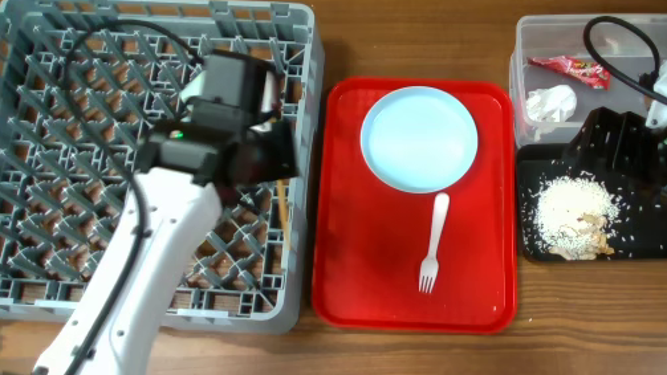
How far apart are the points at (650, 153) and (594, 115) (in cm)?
6.9
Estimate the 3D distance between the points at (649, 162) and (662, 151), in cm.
2.1
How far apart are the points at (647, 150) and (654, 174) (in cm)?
2.5
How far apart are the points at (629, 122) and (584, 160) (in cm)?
5.8
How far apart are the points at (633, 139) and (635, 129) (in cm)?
1.2
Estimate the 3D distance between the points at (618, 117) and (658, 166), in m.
0.07
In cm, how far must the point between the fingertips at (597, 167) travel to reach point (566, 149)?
5.3
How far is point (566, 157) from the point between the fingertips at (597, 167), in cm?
5.7
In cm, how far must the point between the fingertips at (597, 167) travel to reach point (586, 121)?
9.2
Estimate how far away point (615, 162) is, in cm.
61.3
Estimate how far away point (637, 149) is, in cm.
62.0
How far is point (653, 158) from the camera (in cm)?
59.9
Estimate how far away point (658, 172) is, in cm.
60.3
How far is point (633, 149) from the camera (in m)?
0.62
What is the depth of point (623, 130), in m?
0.62
